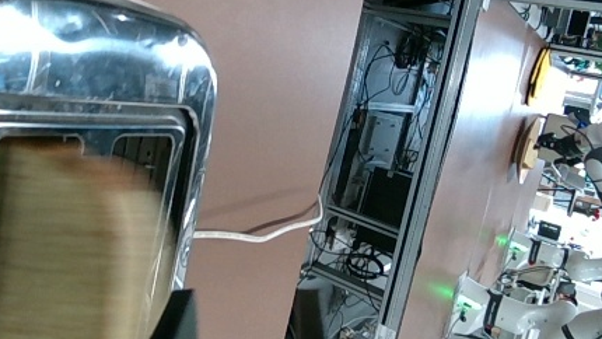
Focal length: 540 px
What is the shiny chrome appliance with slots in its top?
A toaster
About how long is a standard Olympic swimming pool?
An Olympic swimming pool is 50 metres long.
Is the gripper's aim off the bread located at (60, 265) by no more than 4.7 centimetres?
no
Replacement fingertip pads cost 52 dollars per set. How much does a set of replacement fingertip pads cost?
52 dollars
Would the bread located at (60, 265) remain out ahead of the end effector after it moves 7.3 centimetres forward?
no
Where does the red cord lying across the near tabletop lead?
The cord on the near tabletop is white, not red, and it leads off the table's edge toward the equipment below.
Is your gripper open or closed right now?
Open
